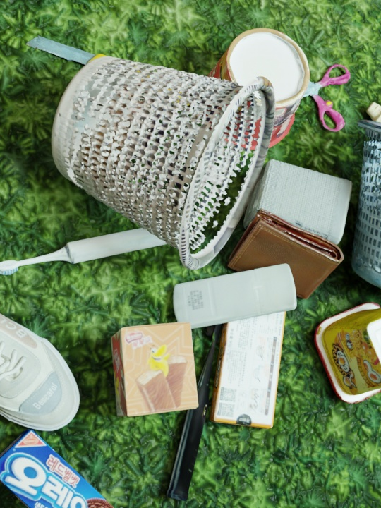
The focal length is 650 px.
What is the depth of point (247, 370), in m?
0.794
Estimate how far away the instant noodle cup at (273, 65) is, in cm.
85.0
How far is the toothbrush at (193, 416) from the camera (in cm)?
77.3
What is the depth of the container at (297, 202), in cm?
84.7
